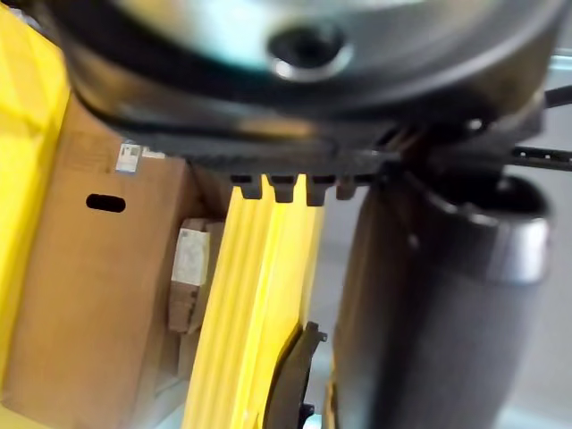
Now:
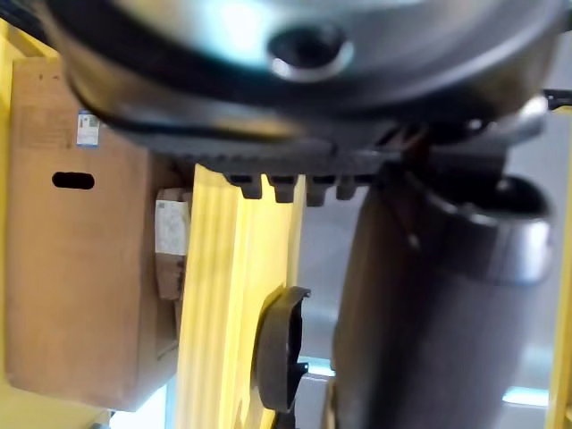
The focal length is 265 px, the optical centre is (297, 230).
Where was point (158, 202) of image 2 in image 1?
[182, 230]
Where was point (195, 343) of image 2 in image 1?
[205, 382]
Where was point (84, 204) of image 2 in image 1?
[112, 226]
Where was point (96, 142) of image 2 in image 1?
[134, 169]
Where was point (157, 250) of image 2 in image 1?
[174, 279]
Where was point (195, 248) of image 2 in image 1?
[218, 279]
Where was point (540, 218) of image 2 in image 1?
on the gripper
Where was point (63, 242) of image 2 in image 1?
[84, 261]
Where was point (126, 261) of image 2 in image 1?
[142, 286]
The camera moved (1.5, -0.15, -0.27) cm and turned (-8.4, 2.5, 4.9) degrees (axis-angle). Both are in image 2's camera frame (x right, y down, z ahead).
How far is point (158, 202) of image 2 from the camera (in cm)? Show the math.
In image 1: (182, 230)
Lens distortion: small
With the camera's turn undone = (182, 230) rotated by (8.4, -2.5, -4.9) degrees = (166, 201)
Disparity in x = 166 - 158 = 8 px, too small to triangulate
Depth by eye: about 46.5 cm
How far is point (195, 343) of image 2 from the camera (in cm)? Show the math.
In image 1: (205, 382)
Lens distortion: small
With the camera's turn undone = (205, 382) rotated by (8.4, -2.5, -4.9) degrees = (210, 343)
Disparity in x = 210 - 195 = 15 px
Pixels from centre = 210 - 297 = -87 px
Depth = (focal length * move right - pixels from centre * move ahead) / disparity = (265 * 1.5 - (-87) * (-0.27)) / 15 = (397.5 - 23.49) / 15 = 374.01 / 15 = 24.9 cm
